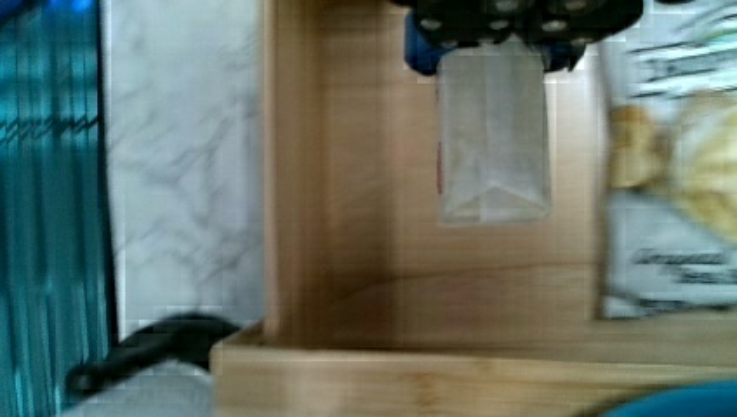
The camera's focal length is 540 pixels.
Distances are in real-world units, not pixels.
(1) How far is the spot at pixel (572, 89) to the spot at pixel (617, 360)?
Solution: About 17 cm.
(2) how far apart the spot at pixel (708, 181) and the spot at pixel (204, 278)
Solution: About 35 cm.
(3) What's the range from the camera to the spot at pixel (146, 315)?
Solution: About 45 cm.
(4) is the spot at pixel (204, 278) behind the spot at pixel (572, 89) depth-wise
Solution: Yep.
(5) How far is the spot at pixel (190, 318) from where the picture was taken?
Solution: About 42 cm.
(6) Distance from the spot at pixel (80, 292) to the spot at pixel (190, 318)?
Solution: About 12 cm.
(7) distance from camera to the spot at pixel (708, 181)?
Solution: About 27 cm.
